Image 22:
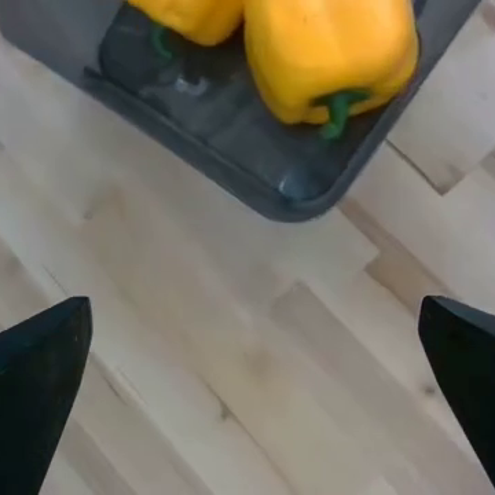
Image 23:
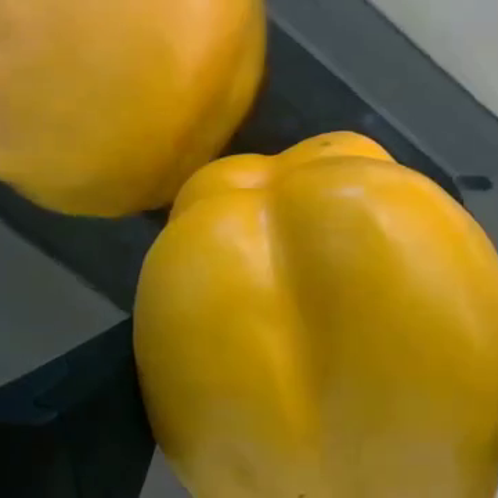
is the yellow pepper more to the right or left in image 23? right
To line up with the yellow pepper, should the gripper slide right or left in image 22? right
